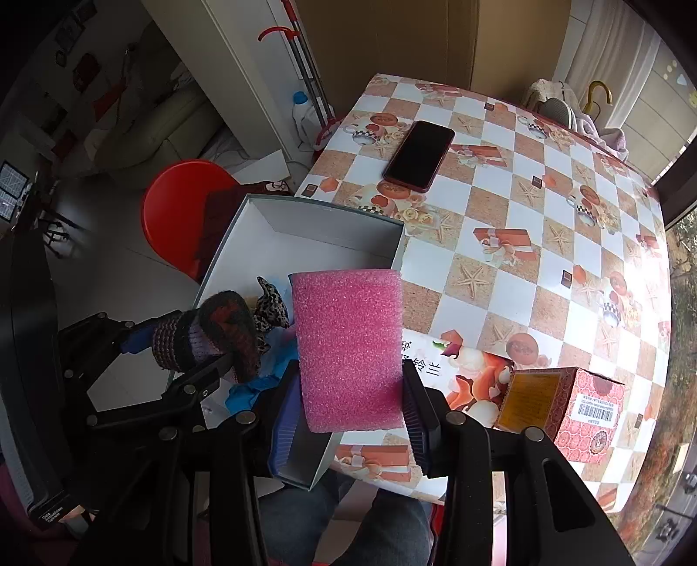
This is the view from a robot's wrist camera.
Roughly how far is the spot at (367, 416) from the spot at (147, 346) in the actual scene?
Somewhere around 15.7 centimetres.
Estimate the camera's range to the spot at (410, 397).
9.1 centimetres.
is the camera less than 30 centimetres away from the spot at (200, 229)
No
